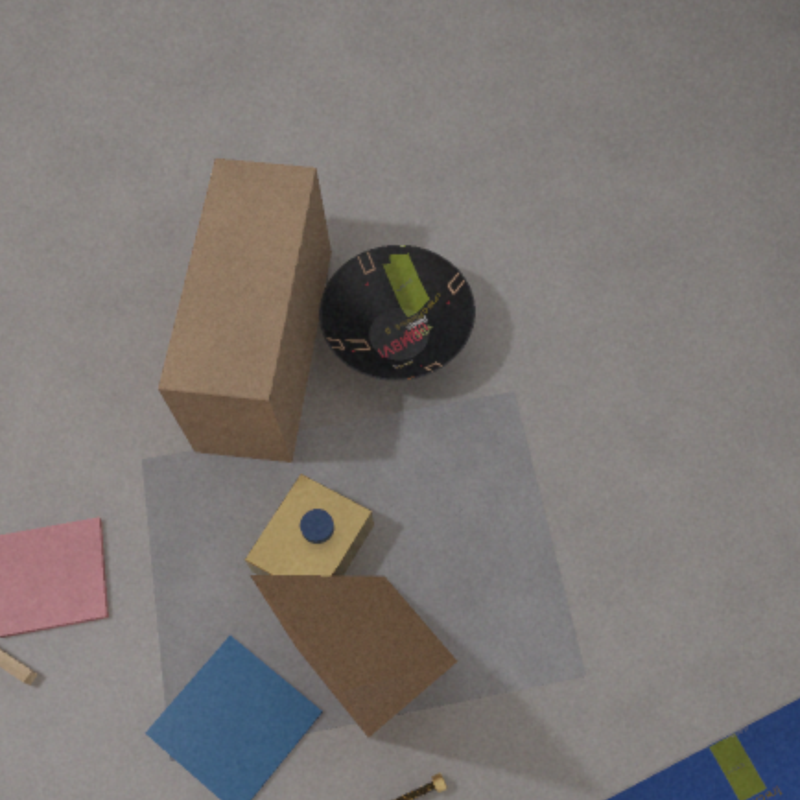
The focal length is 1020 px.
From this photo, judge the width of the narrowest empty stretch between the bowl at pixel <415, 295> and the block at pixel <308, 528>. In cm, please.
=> 9.2 cm
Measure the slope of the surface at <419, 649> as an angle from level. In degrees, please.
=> 67°
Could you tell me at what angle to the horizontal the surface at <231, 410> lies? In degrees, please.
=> 90°
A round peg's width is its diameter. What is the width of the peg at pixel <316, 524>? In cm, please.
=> 2.5 cm
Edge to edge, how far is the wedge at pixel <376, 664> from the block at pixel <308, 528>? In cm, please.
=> 1.0 cm
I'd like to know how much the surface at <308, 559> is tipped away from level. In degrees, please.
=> 0°
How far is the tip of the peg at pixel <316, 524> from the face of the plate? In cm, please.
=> 0.8 cm
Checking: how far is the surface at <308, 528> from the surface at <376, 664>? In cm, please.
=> 16.0 cm
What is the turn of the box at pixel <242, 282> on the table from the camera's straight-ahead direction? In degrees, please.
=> 12°
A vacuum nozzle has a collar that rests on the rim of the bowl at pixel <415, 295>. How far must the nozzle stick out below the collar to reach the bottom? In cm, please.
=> 3.7 cm
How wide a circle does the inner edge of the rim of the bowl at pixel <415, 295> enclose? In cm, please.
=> 12.2 cm
